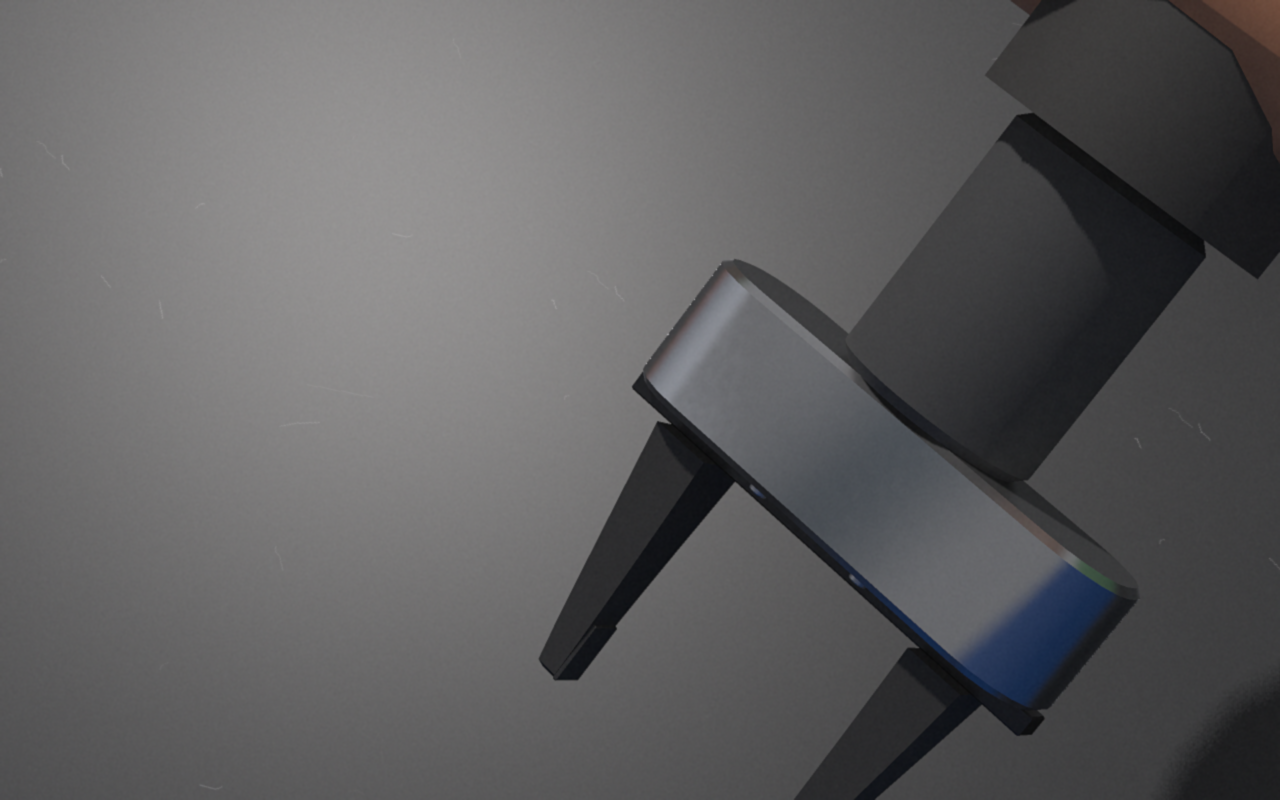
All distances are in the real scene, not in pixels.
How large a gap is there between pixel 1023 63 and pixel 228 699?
36.0 cm

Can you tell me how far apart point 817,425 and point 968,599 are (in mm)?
56

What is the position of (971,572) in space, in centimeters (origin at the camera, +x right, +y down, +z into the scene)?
(7.6, 4.0, 53.8)

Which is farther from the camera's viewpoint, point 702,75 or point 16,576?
point 702,75

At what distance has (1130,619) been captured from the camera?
77.1cm

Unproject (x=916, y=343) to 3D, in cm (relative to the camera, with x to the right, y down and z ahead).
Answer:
(6.4, -1.3, 54.5)

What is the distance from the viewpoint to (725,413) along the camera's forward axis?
1.870ft

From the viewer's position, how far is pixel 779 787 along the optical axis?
749 mm

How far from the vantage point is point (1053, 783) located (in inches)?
29.49

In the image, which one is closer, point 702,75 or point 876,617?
point 876,617

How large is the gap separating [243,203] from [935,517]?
373mm

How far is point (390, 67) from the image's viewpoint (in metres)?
0.859

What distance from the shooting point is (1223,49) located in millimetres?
510

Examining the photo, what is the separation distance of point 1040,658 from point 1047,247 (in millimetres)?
94

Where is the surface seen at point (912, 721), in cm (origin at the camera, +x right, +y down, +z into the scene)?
(6.4, 7.6, 55.3)

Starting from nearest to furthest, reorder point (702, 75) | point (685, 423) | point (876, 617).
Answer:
point (685, 423) < point (876, 617) < point (702, 75)

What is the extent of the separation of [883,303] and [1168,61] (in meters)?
0.089

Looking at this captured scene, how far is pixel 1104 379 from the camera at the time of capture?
0.554m

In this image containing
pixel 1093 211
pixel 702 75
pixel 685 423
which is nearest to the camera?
pixel 1093 211

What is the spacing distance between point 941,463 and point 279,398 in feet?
1.067

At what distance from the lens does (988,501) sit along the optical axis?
0.538 metres

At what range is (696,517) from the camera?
1.977 feet
